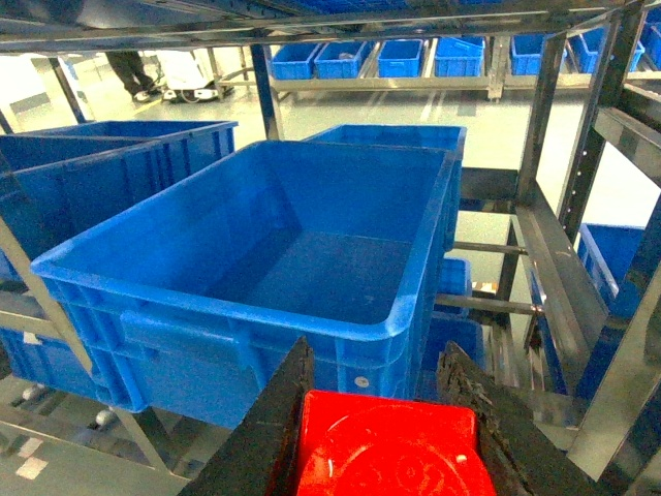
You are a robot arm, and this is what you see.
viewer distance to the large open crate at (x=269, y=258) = 67.1 cm
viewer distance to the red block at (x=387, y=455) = 6.8 cm
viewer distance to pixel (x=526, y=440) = 6.8 cm
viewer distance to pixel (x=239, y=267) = 65.0 cm
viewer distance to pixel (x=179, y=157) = 96.5 cm
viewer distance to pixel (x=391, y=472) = 6.5 cm
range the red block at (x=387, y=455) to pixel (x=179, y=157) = 101.0 cm
